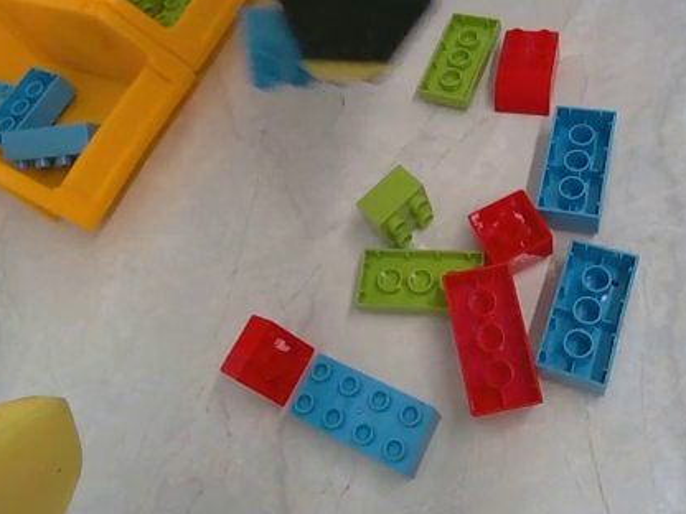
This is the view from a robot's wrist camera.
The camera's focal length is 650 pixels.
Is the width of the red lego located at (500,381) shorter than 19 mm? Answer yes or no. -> no
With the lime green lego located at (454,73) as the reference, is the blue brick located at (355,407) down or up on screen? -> down
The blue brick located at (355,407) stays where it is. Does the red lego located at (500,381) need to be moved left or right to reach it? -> left
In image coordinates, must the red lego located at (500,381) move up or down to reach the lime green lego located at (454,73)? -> up
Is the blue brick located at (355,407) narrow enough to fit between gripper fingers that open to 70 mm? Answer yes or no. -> yes
